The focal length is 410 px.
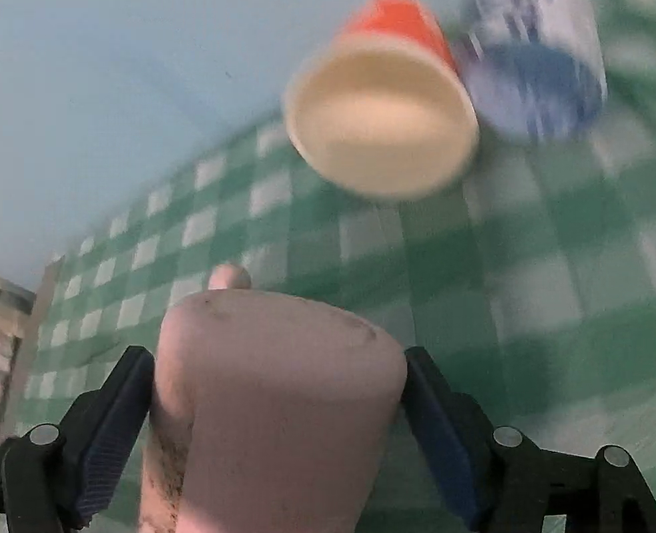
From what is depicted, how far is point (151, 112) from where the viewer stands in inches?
12.48

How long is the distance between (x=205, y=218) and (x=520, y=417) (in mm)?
257

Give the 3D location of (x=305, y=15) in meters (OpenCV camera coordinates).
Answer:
(-0.011, -0.181, 0.258)

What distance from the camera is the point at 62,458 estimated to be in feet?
0.215

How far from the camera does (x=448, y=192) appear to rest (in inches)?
7.72

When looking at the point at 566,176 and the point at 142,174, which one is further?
the point at 142,174

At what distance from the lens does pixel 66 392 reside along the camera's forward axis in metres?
0.308

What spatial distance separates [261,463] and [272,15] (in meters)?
0.285

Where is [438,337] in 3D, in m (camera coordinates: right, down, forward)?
(0.046, 0.030, 0.166)

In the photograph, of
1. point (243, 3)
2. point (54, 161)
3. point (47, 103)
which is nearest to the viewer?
point (243, 3)

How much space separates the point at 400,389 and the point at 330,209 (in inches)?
5.84

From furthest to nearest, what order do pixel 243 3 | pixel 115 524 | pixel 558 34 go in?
pixel 243 3
pixel 115 524
pixel 558 34

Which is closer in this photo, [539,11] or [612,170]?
[539,11]

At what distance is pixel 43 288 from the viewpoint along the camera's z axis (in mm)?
462

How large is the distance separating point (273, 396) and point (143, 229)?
1.061 feet

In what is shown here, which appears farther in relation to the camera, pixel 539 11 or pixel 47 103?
pixel 47 103

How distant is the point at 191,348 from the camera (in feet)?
0.286

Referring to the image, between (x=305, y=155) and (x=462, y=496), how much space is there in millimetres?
169

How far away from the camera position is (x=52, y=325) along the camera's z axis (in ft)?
1.279

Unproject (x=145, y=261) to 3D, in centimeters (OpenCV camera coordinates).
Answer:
(-15.6, -0.3, 32.8)

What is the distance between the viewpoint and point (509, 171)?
0.594ft

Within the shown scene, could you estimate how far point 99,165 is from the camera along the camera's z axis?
360 mm

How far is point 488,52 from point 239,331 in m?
0.139
